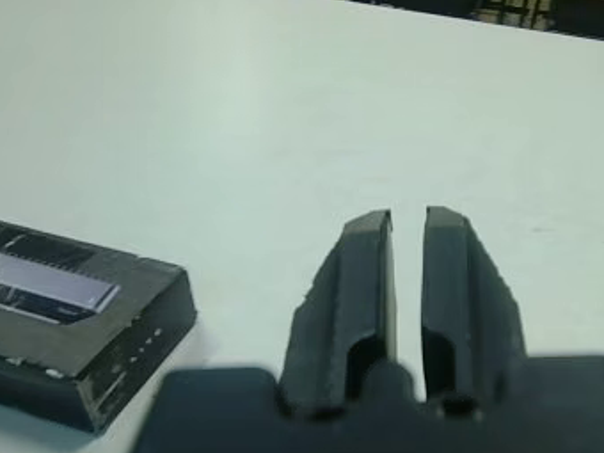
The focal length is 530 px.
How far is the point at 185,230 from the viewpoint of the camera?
266 mm

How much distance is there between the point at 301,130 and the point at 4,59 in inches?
10.18

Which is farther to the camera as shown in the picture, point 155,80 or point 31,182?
point 155,80

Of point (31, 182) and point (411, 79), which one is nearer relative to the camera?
point (31, 182)

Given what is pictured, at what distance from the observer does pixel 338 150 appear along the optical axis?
1.093 ft

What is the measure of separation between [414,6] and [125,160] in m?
2.363

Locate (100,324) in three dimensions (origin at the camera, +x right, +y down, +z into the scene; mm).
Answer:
(-63, 31, 182)

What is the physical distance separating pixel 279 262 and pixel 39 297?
0.298ft

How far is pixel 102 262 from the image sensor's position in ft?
0.679

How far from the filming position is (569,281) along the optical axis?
0.224m

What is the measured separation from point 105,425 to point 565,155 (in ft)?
0.979

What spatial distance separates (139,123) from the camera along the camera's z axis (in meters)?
0.365

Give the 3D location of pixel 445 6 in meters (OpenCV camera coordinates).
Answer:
(0.638, -0.995, 2.328)

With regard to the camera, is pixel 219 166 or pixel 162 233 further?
pixel 219 166

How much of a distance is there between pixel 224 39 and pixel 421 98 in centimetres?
21.1

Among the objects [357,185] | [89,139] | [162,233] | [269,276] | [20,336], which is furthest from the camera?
[89,139]

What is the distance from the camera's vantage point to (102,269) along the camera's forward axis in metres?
0.203

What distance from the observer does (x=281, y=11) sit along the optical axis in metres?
0.612

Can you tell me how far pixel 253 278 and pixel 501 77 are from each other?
330mm

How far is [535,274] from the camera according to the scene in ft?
0.749

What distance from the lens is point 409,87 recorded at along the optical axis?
0.424 meters

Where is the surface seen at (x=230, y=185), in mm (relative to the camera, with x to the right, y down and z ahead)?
(-38, -22, 300)

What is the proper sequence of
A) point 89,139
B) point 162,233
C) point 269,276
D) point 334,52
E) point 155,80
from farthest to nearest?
point 334,52 > point 155,80 > point 89,139 > point 162,233 > point 269,276
